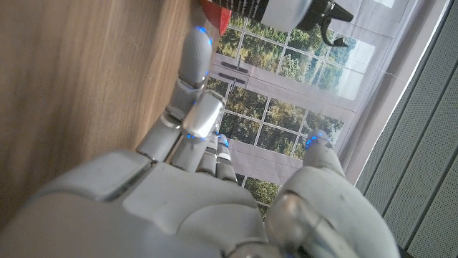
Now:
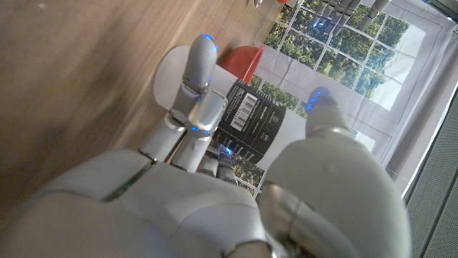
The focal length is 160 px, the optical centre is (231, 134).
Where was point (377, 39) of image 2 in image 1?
out of view
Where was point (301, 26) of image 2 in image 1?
out of view
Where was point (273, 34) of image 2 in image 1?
out of view
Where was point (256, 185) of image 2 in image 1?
[260, 118]
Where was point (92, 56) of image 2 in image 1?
out of view
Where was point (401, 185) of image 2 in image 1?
[400, 87]
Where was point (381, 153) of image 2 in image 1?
[381, 58]
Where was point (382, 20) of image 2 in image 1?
out of view
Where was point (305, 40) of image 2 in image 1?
out of view
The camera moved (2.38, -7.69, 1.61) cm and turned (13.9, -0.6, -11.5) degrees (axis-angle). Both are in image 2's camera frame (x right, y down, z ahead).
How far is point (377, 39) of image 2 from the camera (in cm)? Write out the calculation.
Same point in image 1: out of view, so can't triangulate
Depth ≈ 77.7 cm
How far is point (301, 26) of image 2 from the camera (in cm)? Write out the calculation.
Same point in image 1: out of view, so can't triangulate
Depth ≈ 79.4 cm
